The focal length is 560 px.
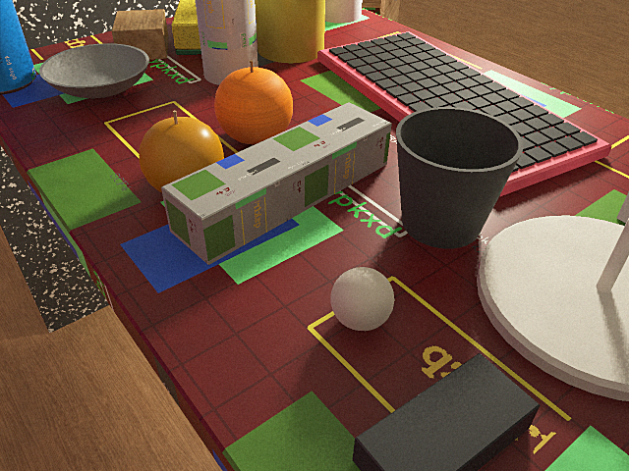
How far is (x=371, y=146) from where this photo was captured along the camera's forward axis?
461 mm

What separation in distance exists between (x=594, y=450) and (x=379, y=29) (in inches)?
23.06

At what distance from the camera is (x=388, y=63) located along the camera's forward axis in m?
0.61

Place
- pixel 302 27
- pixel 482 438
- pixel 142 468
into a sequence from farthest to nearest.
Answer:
pixel 142 468 > pixel 302 27 > pixel 482 438

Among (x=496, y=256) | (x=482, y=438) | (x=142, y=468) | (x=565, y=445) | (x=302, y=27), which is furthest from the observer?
(x=142, y=468)

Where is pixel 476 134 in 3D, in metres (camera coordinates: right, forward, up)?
(0.119, 0.416, 0.074)

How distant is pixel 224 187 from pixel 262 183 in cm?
2.7

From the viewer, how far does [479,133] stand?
41.4 cm

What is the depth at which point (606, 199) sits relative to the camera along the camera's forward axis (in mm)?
458

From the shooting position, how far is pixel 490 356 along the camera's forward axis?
0.34 m

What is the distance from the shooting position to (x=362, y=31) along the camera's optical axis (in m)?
0.73

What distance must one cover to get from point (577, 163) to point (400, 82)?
7.53 inches

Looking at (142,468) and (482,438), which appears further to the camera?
(142,468)

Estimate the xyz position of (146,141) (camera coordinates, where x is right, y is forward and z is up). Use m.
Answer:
(-0.125, 0.420, 0.070)

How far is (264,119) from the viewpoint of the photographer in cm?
47.6

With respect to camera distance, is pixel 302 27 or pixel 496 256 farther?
pixel 302 27

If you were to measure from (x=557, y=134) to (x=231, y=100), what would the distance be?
0.29 metres

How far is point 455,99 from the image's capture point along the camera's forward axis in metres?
0.55

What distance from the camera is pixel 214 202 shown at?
14.92 inches

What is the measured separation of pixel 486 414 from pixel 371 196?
21.7cm

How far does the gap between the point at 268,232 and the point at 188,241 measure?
0.196ft

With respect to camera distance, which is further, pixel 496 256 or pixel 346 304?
pixel 496 256

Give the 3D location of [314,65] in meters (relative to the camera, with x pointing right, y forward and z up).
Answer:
(0.001, 0.647, 0.196)
